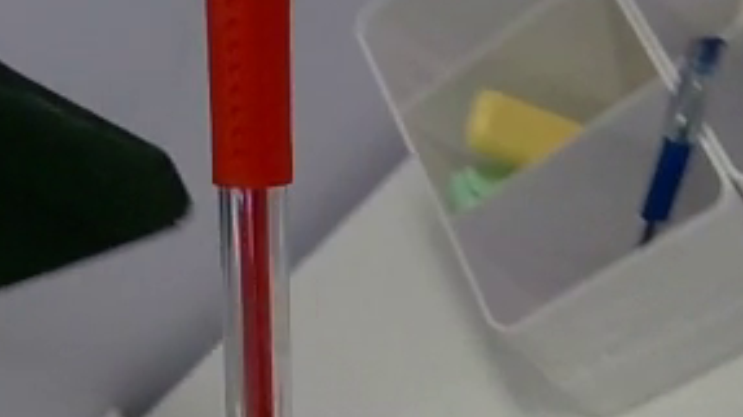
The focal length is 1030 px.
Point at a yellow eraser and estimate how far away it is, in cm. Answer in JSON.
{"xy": [521, 128], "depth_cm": 37.4}
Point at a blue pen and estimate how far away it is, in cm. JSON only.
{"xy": [671, 133], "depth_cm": 33.5}
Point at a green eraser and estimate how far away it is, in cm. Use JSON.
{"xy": [464, 190], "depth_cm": 39.3}
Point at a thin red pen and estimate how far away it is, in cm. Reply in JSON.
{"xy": [249, 55], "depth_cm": 12.7}
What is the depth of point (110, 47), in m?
0.549
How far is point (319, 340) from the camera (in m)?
0.563
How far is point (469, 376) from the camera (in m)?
0.467
